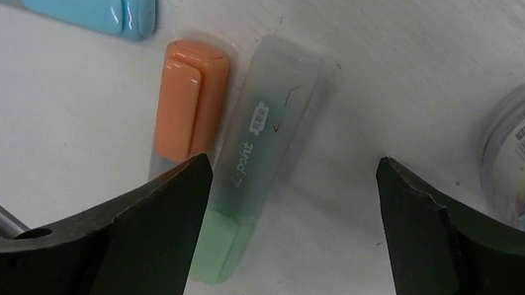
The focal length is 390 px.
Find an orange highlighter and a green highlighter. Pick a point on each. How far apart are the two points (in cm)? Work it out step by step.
Orange highlighter: pixel (196, 66), depth ≈ 13.5 cm
Green highlighter: pixel (282, 76), depth ≈ 13.7 cm
Gap in the image plane ≈ 3.0 cm
Depth gap = 13.7 − 13.5 = 0.2 cm
Total distance = √(gap in the image plane² + depth gap²) = √(3.0² + 0.2²) = 3.0 cm
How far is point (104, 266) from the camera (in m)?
0.074
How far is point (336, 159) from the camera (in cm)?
15.2
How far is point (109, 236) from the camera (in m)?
0.076
